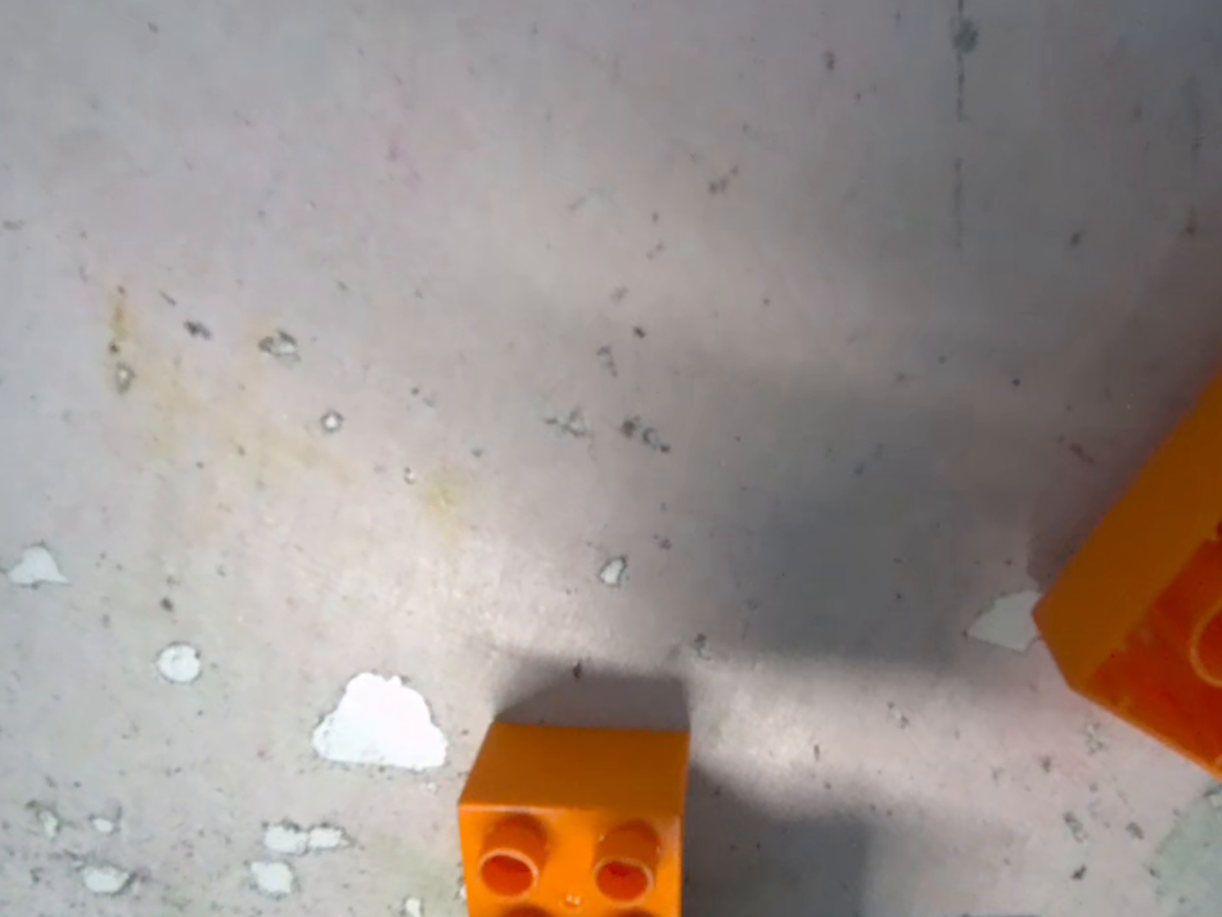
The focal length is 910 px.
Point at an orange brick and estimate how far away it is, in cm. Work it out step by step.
Location: (575, 801)
Opposite edges: (461, 831), (680, 842)
Size in the image = √((680 − 461)² + (842 − 831)²) = 219 px
Real size ≈ 3.1 cm
Distance from the camera = focal length × real size / size in the image = 910 × 3.1 / 219 = 12.9 cm
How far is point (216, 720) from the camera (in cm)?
15.0
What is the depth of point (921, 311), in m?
0.12
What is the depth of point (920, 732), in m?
0.15
